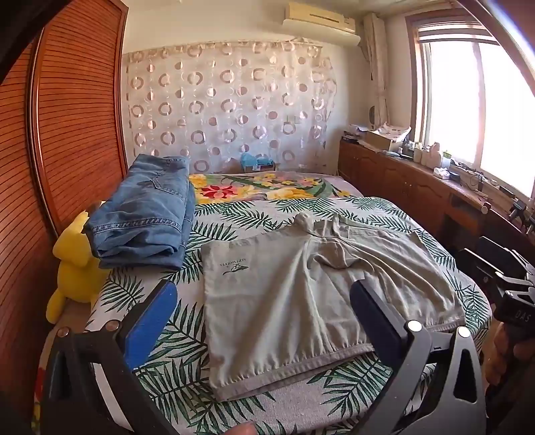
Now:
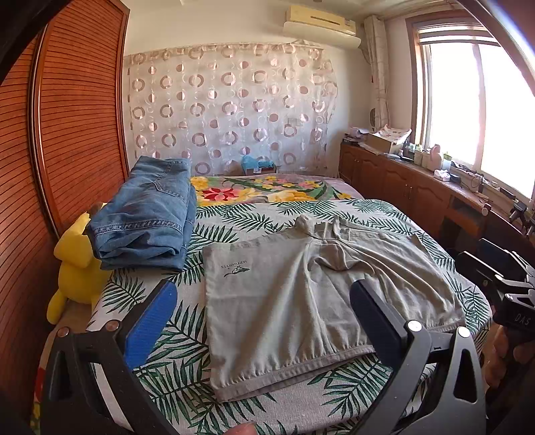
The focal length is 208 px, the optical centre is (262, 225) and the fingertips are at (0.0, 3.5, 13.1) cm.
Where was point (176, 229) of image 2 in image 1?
[174, 227]
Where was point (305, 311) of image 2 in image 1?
[305, 309]
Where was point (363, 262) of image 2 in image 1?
[363, 260]
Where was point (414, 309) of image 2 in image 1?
[414, 307]
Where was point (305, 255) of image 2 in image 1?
[304, 253]
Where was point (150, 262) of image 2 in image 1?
[149, 260]
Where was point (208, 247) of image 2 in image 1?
[206, 245]
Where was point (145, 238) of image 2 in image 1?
[143, 237]
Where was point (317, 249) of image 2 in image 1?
[316, 247]
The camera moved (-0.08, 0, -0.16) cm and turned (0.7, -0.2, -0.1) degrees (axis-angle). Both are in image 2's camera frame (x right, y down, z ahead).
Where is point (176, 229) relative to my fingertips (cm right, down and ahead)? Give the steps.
Same point in image 1: (174, 227)
Lens distortion: small
With the camera's turn undone = (174, 227) rotated by (-0.7, 0.2, 0.1) degrees = (175, 229)
Disparity in x = 175 - 176 = -1 px, too small to triangulate
Estimated depth ≈ 29.6 cm
Right of the camera ≈ -13.1 cm
Down from the camera ≈ 0.6 cm
Offset = (right, down, depth) - fingertips = (-13.1, 0.6, 29.6) - (0.0, 3.5, 13.1) = (-13.1, -2.9, 16.5) cm
Would closing now pinch that exact spot? no
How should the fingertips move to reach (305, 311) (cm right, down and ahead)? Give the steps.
Same point in image 1: (305, 309)
Lens distortion: small
With the camera's turn undone = (305, 309) rotated by (-0.7, 0.2, 0.1) degrees = (306, 312)
Disparity in x = 306 - 305 = 1 px, too small to triangulate
Estimated depth ≈ 23.0 cm
Right of the camera ≈ 5.1 cm
Down from the camera ≈ 10.1 cm
Offset = (right, down, depth) - fingertips = (5.1, 10.1, 23.0) - (0.0, 3.5, 13.1) = (5.1, 6.6, 9.9) cm
Would closing now pinch that exact spot? no
